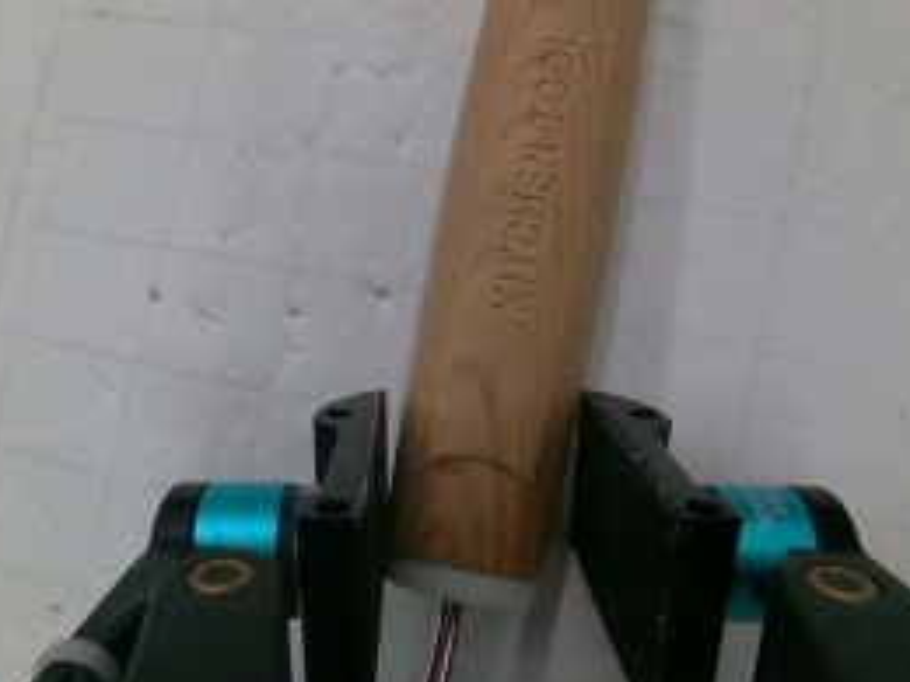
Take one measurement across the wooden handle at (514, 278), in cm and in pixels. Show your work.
Real size: about 2.0 cm
Edge pixels: (431, 263), (596, 294)
Size in the image = sqrt((596 - 431)^2 + (294 - 263)^2) = 168 px
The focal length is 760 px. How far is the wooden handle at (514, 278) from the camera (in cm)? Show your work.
Distance = focal length * real size / size in the image = 760 * 2.0 / 168 = 9.0 cm
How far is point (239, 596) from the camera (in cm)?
6.4
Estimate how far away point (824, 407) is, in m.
0.106
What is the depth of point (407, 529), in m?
0.088
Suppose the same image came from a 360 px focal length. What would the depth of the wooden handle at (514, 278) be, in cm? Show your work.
Distance = focal length * real size / size in the image = 360 * 2.0 / 168 = 4.3 cm
